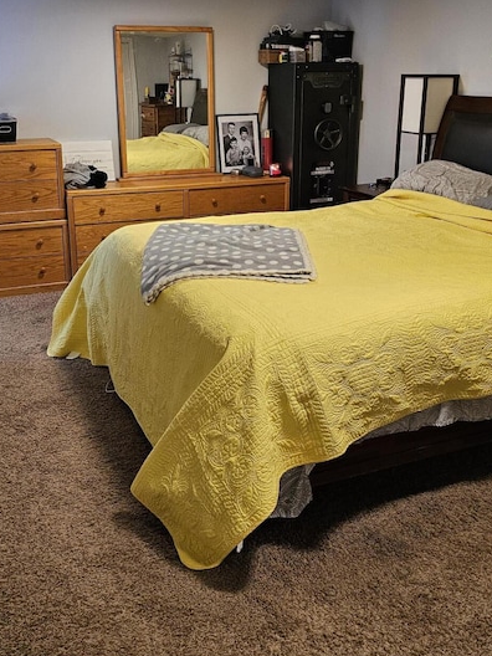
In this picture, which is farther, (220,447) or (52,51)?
(52,51)

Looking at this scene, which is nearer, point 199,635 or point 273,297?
point 199,635

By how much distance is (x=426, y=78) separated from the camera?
171 inches

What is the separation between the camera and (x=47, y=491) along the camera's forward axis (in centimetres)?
262

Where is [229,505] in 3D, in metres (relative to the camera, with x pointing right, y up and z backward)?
(-0.05, -0.52, -2.15)

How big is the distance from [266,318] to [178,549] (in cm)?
78

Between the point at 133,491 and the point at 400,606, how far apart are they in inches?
35.7

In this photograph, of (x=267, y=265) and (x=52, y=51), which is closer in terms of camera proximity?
(x=267, y=265)

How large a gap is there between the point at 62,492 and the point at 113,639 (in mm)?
746

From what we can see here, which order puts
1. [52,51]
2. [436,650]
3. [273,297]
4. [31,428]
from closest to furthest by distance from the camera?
1. [436,650]
2. [273,297]
3. [31,428]
4. [52,51]

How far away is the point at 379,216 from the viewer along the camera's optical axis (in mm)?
3751

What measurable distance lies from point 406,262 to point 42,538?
1.73 meters

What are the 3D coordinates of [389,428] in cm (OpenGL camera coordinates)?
(49, -34, -247)

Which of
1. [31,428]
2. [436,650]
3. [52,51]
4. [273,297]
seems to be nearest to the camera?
[436,650]

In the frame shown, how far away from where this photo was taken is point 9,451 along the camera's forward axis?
2864 mm

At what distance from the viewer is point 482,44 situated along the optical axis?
13.8 ft

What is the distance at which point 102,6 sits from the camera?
15.7 ft

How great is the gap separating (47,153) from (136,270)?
2005 mm

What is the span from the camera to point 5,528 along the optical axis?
2410 mm

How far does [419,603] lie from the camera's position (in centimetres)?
213

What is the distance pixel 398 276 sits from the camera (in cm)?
271

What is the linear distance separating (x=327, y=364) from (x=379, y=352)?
0.20 metres

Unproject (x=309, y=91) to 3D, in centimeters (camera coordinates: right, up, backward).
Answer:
(48, 179, -518)
